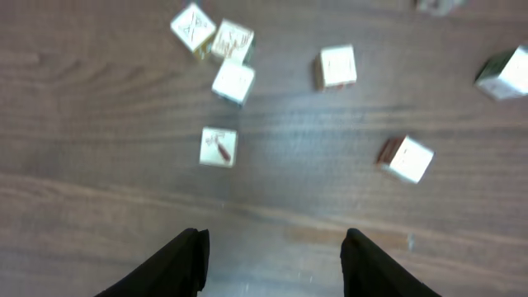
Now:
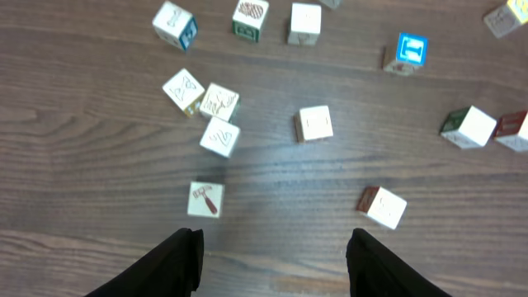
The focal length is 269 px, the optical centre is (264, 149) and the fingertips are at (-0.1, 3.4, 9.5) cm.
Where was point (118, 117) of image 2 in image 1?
[124, 61]
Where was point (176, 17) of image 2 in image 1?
out of view
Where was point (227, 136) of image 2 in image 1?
[241, 80]
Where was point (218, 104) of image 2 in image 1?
[231, 44]
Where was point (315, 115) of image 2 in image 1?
[338, 56]
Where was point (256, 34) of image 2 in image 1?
out of view
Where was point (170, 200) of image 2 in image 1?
[182, 148]
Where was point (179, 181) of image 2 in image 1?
[191, 128]
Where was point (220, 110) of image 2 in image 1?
[233, 52]
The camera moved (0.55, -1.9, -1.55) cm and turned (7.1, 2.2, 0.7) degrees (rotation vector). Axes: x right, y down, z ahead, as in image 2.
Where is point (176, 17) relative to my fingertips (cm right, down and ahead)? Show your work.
Same point in image 1: out of view, so can't triangulate
Estimated depth ≈ 26.4 cm
Right of the camera = (x - centre x) * depth / focal length = (176 - 264) * 26.4 / 269 = -8.6 cm
Down from the camera = (y - centre y) * depth / focal length = (17 - 149) * 26.4 / 269 = -13.0 cm
Offset = (right, down, depth) - fingertips = (-8.6, -13.0, 26.4) - (-0.1, 3.4, 9.5) = (-8.5, -16.4, 16.9) cm
Between the fingers? no
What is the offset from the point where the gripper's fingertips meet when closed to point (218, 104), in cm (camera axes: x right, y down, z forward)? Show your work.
Same point in image 1: (231, 44)
Lens distortion: small
Without the rotation = (231, 44) rotated by (-7.1, -2.2, -0.7) degrees = (221, 81)
Parallax in y = 81 - 104 = -23 px
Pixels from centre = 81 - 149 = -68 px
Depth = (focal length * move down - pixels from centre * move ahead) / parallax = (269 * (-1.9) - (-68) * (-1.55)) / (-23) = (-511.1 - 105.4) / (-23) = -616.5 / (-23) = 26.8 cm
Right of the camera = (x - centre x) * depth / focal length = (218 - 264) * 26.8 / 269 = -4.6 cm
Down from the camera = (y - centre y) * depth / focal length = (104 - 149) * 26.8 / 269 = -4.5 cm
Offset = (right, down, depth) - fingertips = (-4.6, -4.5, 26.8) - (-0.1, 3.4, 9.5) = (-4.5, -7.9, 17.3) cm
Between the fingers? no
